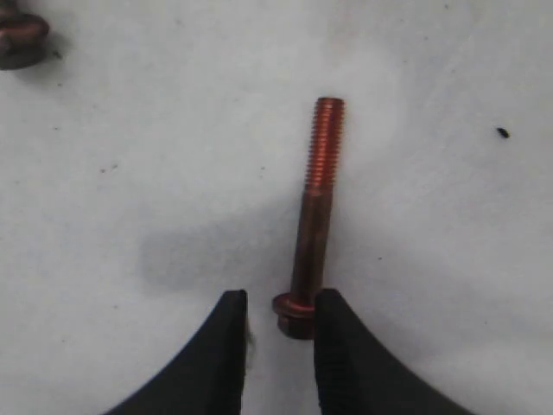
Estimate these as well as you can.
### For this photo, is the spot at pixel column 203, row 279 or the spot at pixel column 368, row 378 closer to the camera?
The spot at pixel column 368, row 378.

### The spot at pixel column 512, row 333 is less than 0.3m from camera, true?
Yes.

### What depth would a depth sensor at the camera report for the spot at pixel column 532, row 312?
0.16m.

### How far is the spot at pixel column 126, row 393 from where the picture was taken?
0.15m.

